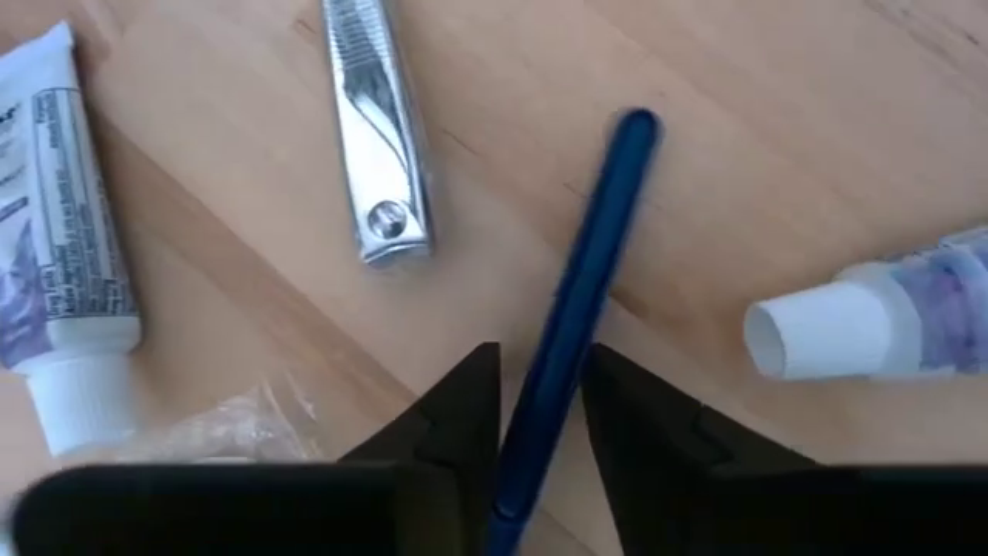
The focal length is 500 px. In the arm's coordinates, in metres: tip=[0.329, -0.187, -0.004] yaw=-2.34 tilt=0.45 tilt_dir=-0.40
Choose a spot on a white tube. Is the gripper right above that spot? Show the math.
White tube: at (865, 315)
Spot straight below the gripper: (544, 369)
Error right in the image ≈ 0.055 m
Error up in the image ≈ 0.012 m
Image right, in the arm's axes = (cos(yaw), sin(yaw)) = (cos(-2.34), sin(-2.34)) = (-0.696, -0.718)
Image up, in the arm's axes = (-sin(yaw), cos(yaw)) = (0.718, -0.696)
Move = error right * image right + error up * image up = 0.055 * (-0.696, -0.718) + 0.012 * (0.718, -0.696) = (-0.030, -0.048) m
New position = tip + move = (0.329, -0.187) + (-0.030, -0.048) = (0.299, -0.235) m
Distance to move = sqrt((-0.030)^2 + (-0.048)^2) = 0.057 m
Lined up (within 0.02 m)? 0.057 >= 0.02, so no
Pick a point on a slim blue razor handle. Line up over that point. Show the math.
Slim blue razor handle: at (575, 315)
Spot straight below the gripper: (544, 369)
Error right in the image ≈ 0.007 m
Error up in the image ≈ 0.013 m
Image right, in the arm's axes = (cos(yaw), sin(yaw)) = (cos(-2.34), sin(-2.34)) = (-0.696, -0.718)
Image up, in the arm's axes = (-sin(yaw), cos(yaw)) = (0.718, -0.696)
Move = error right * image right + error up * image up = 0.007 * (-0.696, -0.718) + 0.013 * (0.718, -0.696) = (0.004, -0.014) m
New position = tip + move = (0.329, -0.187) + (0.004, -0.014) = (0.333, -0.201) m
Distance to move = sqrt(0.004^2 + (-0.014)^2) = 0.015 m
Lined up before moving (within 0.02 m)? 0.015 < 0.02, so yes
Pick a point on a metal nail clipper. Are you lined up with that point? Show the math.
Metal nail clipper: at (372, 130)
Spot straight below the gripper: (544, 369)
Error right in the image ≈ -0.034 m
Error up in the image ≈ 0.051 m
Image right, in the arm's axes = (cos(yaw), sin(yaw)) = (cos(-2.34), sin(-2.34)) = (-0.696, -0.718)
Image up, in the arm's axes = (-sin(yaw), cos(yaw)) = (0.718, -0.696)
Move = error right * image right + error up * image up = -0.034 * (-0.696, -0.718) + 0.051 * (0.718, -0.696) = (0.060, -0.011) m
New position = tip + move = (0.329, -0.187) + (0.060, -0.011) = (0.389, -0.198) m
Distance to move = sqrt(0.060^2 + (-0.011)^2) = 0.061 m
Lined up (within 0.02 m)? 0.061 >= 0.02, so no
